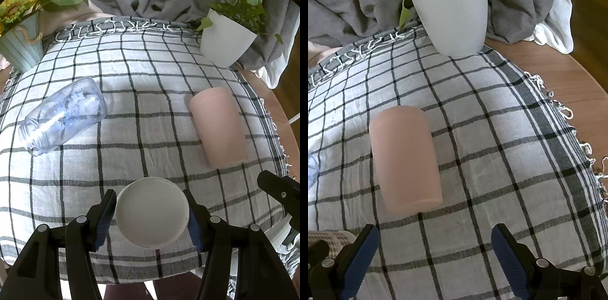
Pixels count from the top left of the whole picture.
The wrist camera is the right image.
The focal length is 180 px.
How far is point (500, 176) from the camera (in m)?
0.201
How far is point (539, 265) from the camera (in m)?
0.065
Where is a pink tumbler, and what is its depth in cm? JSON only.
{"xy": [404, 156], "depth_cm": 17.6}
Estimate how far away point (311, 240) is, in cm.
14.1
